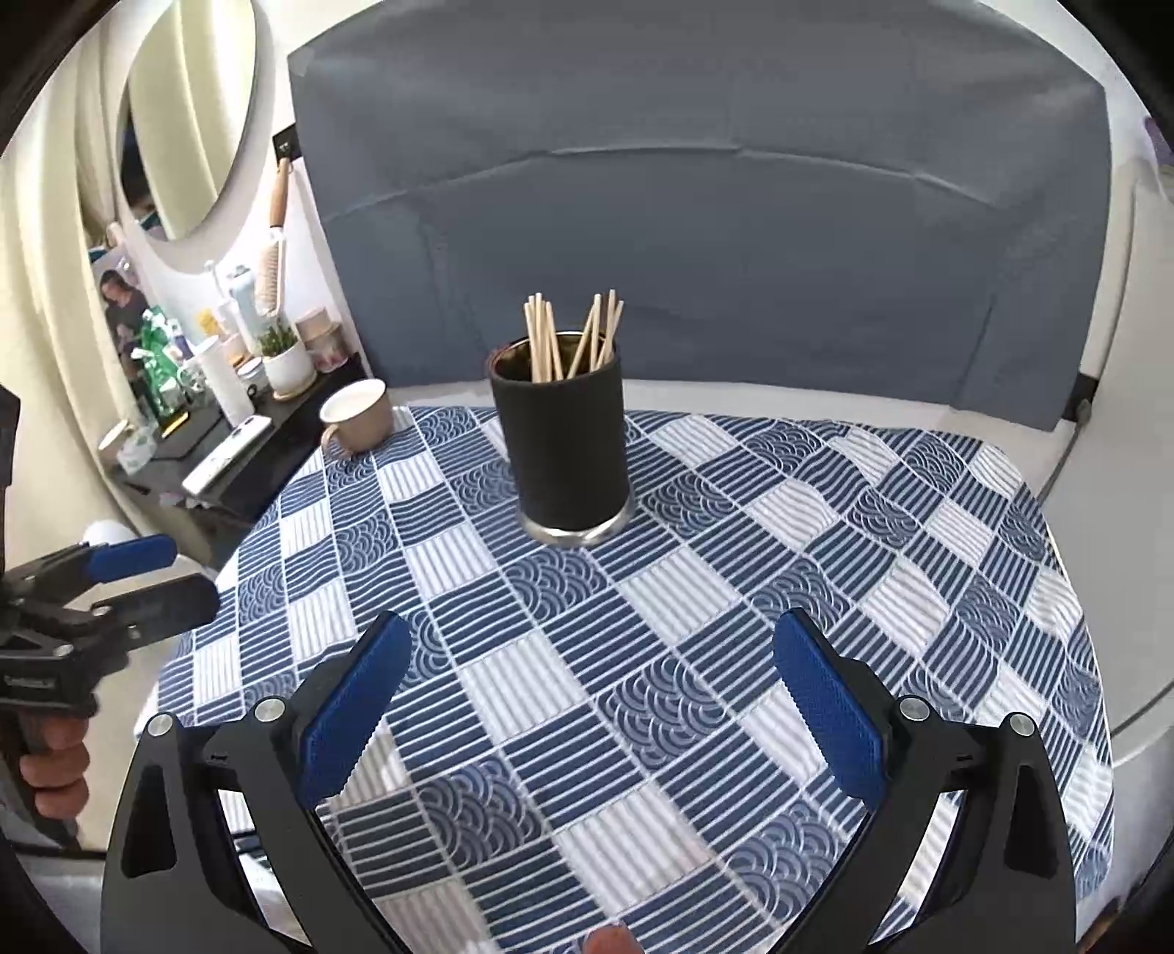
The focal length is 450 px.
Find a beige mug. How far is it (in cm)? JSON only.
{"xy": [356, 415], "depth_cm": 51.3}
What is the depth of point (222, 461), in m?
0.474
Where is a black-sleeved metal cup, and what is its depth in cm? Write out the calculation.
Pixel: (560, 428)
Endpoints: (506, 447), (624, 436)
Size in pixels = √((624 - 506)² + (447 - 436)²) = 119 px
Real size ≈ 9.7 cm
Depth = focal length × real size / size in pixels = 450 × 9.7 / 119 = 36.7 cm
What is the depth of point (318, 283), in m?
0.588
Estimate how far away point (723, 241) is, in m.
0.444
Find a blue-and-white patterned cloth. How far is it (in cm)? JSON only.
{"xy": [593, 746], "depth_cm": 27.4}
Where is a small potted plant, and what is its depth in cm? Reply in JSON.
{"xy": [291, 372], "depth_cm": 57.0}
